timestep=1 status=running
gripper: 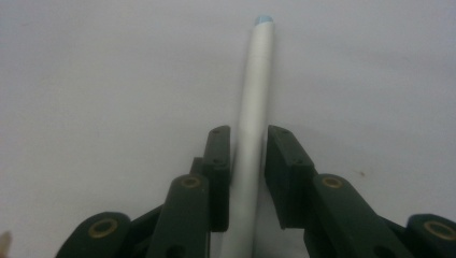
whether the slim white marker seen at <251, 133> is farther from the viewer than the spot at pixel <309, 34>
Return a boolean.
False
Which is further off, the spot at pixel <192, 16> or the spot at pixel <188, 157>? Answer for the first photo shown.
The spot at pixel <192, 16>.
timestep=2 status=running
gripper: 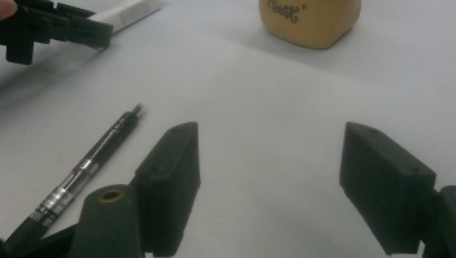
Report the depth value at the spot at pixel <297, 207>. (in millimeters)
Around 148 mm.
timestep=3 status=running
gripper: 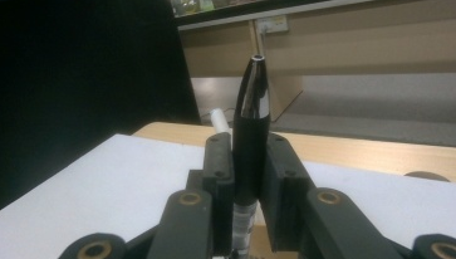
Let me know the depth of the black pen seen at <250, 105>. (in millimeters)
Around 83 mm.
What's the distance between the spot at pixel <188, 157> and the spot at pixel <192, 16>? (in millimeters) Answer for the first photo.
Around 87 mm.
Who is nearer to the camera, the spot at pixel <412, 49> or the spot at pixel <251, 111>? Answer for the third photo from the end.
The spot at pixel <251, 111>.
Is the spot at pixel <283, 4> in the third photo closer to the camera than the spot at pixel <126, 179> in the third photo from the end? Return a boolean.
False
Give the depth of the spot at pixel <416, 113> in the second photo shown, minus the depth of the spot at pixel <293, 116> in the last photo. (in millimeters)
-1756 mm.
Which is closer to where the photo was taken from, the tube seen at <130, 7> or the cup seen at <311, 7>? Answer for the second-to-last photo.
The cup.
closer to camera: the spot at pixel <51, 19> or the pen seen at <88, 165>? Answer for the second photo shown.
The pen seen at <88, 165>.
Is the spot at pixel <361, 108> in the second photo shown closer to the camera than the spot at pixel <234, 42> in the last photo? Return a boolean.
True
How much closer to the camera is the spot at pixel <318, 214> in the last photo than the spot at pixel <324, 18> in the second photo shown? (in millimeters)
143 mm.
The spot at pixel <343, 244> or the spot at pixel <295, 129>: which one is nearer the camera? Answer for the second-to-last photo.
The spot at pixel <343, 244>.
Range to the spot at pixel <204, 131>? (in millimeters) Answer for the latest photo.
Around 553 mm.
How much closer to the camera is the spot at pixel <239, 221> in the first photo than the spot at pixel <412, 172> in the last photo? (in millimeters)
251 mm.
